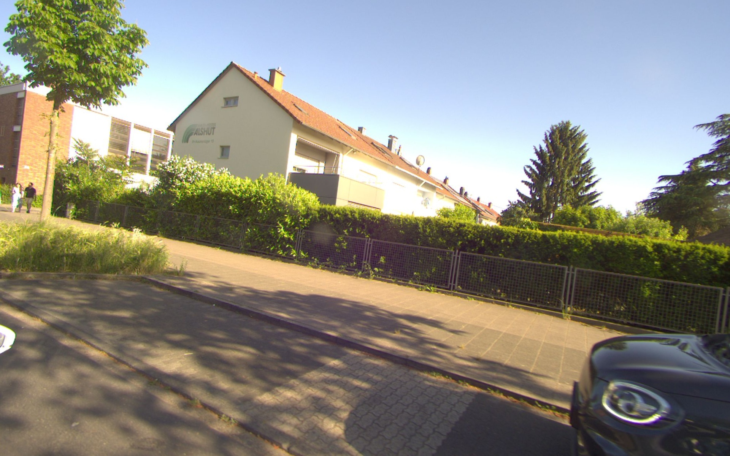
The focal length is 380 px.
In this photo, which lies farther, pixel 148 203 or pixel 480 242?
pixel 148 203

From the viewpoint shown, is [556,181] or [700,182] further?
[556,181]

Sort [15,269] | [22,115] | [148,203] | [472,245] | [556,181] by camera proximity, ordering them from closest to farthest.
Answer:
1. [15,269]
2. [472,245]
3. [148,203]
4. [22,115]
5. [556,181]

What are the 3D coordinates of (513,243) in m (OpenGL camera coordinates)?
(3.44, -0.13, -8.78)

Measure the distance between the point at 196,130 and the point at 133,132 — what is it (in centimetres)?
2399

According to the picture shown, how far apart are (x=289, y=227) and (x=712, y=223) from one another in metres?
39.5

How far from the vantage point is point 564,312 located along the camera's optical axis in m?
8.40

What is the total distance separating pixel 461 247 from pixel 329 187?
8.93 metres

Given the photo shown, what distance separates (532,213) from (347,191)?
111ft

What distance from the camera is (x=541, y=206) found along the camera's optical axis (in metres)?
44.8

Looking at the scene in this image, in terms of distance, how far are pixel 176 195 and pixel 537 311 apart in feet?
44.5

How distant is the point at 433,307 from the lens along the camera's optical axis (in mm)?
7592

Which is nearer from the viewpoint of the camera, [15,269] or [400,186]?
[15,269]

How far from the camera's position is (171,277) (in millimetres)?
7388

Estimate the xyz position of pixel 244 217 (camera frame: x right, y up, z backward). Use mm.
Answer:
(-4276, 702, -13111)

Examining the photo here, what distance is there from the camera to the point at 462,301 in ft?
28.7

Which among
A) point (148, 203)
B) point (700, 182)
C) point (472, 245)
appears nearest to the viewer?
point (472, 245)

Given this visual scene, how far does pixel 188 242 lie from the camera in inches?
561

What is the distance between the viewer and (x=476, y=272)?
9150 millimetres

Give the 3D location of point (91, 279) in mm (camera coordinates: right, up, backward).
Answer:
(-4957, -716, -6756)

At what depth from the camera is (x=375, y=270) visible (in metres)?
10.7

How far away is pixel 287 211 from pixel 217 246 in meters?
3.20

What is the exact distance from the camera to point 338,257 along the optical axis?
36.6ft
